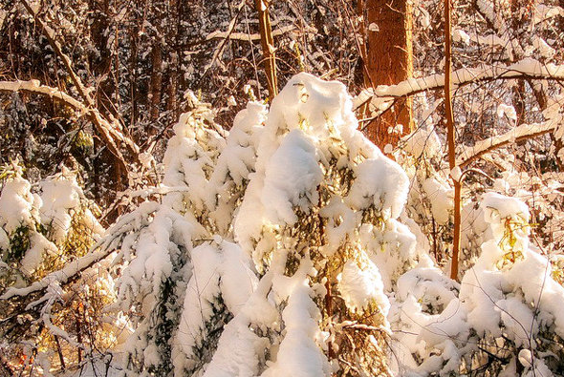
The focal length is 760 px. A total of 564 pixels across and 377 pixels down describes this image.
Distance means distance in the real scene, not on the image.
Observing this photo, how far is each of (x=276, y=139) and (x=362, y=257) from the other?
0.66 metres

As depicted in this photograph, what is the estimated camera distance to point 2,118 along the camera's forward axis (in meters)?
13.1

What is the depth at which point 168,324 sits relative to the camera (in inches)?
190

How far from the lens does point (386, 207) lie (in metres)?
3.27

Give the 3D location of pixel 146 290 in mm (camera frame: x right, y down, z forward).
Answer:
(-845, 642, 4769)

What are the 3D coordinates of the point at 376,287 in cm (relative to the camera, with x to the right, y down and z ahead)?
(42, 45, 338)

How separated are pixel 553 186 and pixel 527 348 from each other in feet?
5.71

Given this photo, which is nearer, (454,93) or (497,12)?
(454,93)

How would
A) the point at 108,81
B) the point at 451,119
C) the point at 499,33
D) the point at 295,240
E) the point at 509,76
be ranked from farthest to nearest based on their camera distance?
the point at 108,81
the point at 499,33
the point at 509,76
the point at 451,119
the point at 295,240

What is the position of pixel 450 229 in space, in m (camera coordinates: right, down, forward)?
(1.21, 0.30, 5.43)

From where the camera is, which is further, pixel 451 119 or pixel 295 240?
pixel 451 119

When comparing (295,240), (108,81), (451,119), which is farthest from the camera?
(108,81)

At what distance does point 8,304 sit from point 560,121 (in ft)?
14.7

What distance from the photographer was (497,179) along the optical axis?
17.8 feet

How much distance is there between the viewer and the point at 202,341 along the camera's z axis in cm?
453

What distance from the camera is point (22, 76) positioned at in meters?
13.2

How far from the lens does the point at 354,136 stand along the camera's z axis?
3.37 m

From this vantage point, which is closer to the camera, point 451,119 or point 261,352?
point 261,352

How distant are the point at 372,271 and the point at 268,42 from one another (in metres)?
2.41

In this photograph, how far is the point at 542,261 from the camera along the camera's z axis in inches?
135

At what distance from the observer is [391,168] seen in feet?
10.8

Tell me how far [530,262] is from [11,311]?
4333 mm

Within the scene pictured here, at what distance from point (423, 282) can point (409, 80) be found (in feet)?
6.04
